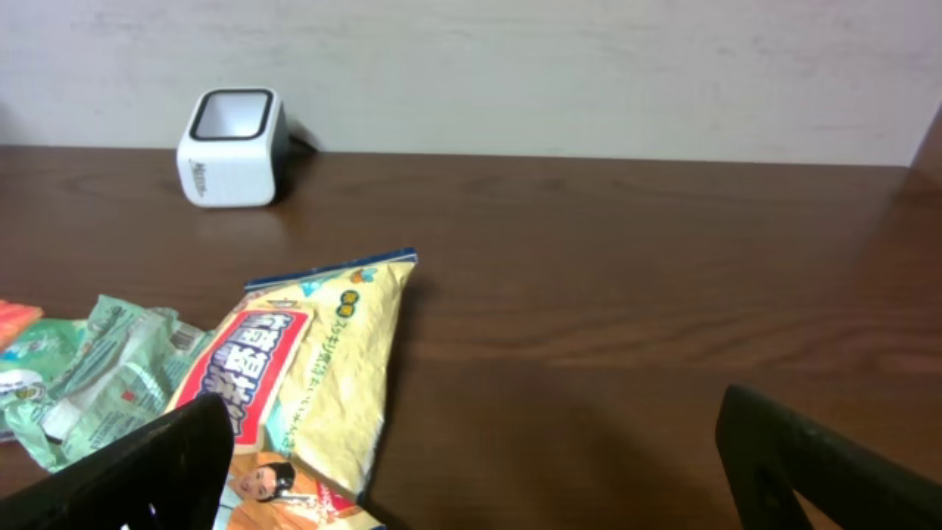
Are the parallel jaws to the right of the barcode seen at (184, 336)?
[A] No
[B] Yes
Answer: [B]
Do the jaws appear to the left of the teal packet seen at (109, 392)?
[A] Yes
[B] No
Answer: [B]
